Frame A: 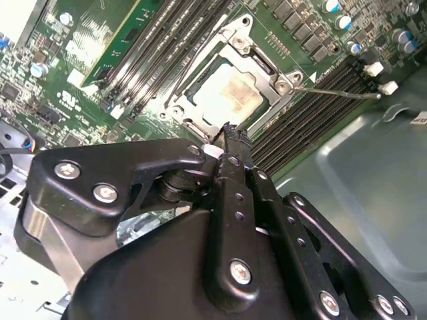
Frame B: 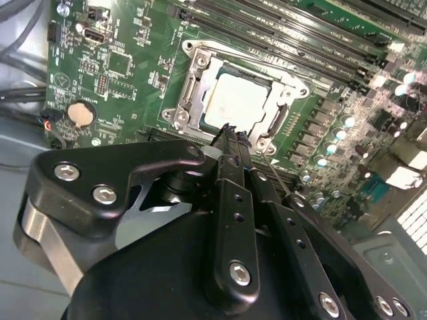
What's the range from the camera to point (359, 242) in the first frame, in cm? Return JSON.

{"value_cm": 15.5}

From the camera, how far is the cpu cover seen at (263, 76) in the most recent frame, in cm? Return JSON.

{"value_cm": 19.5}

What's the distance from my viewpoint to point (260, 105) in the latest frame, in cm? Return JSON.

{"value_cm": 20.4}

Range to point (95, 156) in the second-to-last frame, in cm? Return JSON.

{"value_cm": 8.0}

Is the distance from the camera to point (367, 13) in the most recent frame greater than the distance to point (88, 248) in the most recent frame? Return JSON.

{"value": true}

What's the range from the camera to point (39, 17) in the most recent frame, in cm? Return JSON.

{"value_cm": 19.3}

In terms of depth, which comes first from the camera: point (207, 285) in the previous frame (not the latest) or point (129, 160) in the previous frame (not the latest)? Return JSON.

{"value": "point (207, 285) in the previous frame (not the latest)"}

